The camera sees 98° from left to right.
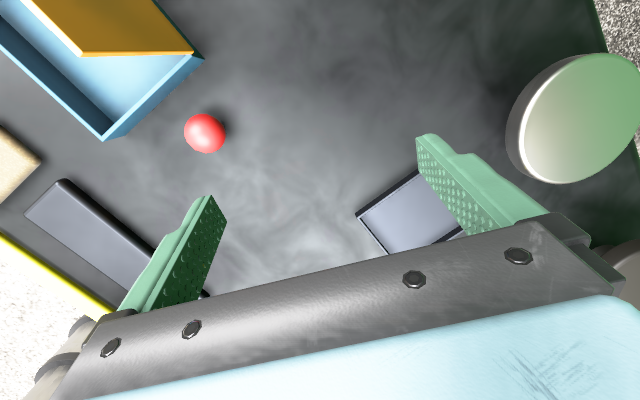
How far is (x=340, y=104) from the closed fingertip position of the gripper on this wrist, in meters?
0.15

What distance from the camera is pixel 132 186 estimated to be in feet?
0.96

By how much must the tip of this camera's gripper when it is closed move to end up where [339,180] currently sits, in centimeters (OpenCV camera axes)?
(2.4, -1.2, 15.4)

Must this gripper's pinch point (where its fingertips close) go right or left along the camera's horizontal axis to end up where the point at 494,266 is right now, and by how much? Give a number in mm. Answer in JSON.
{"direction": "right", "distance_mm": 37}

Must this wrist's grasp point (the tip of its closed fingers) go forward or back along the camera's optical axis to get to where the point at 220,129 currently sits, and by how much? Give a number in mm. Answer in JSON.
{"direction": "forward", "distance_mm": 103}

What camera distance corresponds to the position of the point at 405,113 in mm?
284

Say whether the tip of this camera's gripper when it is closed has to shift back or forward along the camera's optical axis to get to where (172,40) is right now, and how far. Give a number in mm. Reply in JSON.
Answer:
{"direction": "forward", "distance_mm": 47}

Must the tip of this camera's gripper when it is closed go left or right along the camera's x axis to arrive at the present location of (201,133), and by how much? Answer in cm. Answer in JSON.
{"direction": "left", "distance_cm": 10.0}

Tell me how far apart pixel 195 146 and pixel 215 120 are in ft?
0.10

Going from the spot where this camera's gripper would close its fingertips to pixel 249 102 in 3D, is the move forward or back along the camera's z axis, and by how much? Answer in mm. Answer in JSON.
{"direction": "forward", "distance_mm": 117}

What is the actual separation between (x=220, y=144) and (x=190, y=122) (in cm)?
3.1

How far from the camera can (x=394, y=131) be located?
0.29 metres

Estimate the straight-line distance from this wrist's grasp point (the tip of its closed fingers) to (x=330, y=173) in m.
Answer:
0.15

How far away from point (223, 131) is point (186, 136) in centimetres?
3.2

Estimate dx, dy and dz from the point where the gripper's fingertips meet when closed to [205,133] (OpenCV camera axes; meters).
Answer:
(-0.097, -0.049, 0.093)

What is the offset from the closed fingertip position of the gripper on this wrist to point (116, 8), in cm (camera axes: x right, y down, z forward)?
(-11.6, -10.3, 1.2)

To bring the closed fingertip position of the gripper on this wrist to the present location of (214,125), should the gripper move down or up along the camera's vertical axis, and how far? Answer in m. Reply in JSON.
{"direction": "up", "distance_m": 0.057}

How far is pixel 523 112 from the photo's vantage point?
23.5cm

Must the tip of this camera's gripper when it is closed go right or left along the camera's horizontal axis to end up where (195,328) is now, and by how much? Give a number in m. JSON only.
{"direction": "left", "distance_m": 0.025}

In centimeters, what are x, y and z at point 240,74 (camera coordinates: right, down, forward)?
(-7.4, -11.7, 26.0)
